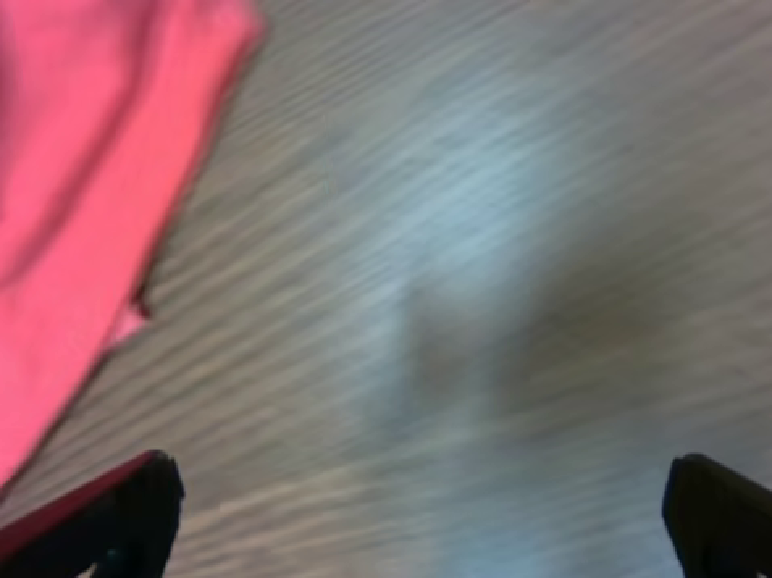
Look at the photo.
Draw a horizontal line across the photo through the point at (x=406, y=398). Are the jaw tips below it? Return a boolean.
True.

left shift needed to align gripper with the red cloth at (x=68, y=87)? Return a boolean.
True

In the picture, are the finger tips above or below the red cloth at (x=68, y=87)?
In the picture, the finger tips are below the red cloth at (x=68, y=87).

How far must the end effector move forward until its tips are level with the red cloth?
16.5 centimetres forward.

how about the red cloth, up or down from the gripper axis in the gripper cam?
Up in the wrist-cam view.

